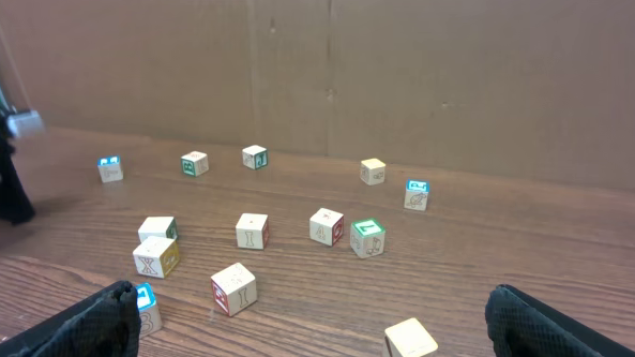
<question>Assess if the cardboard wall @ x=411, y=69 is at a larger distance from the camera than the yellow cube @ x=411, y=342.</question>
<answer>yes</answer>
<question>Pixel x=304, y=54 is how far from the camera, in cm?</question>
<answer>around 57.3 centimetres</answer>
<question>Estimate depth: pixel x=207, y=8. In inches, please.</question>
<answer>around 23.1 inches</answer>
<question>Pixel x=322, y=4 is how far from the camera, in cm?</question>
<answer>around 53.1 centimetres</answer>
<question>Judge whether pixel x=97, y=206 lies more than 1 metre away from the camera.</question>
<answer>no</answer>
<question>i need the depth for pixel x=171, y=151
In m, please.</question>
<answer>around 0.675 metres</answer>
